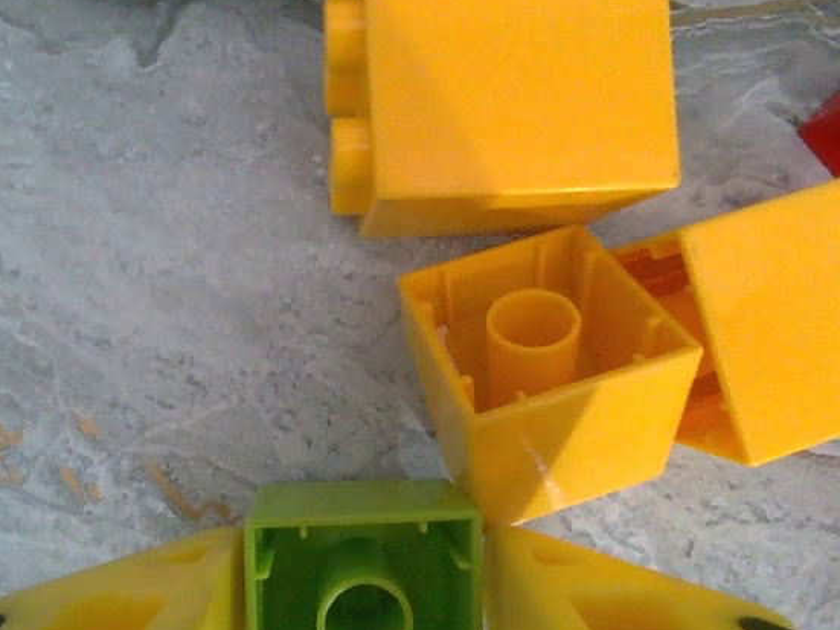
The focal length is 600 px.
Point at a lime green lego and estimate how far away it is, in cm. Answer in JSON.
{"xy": [363, 569], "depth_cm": 8.2}
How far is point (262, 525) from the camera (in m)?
0.081
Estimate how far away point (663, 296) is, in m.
0.082
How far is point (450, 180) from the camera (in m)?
0.072
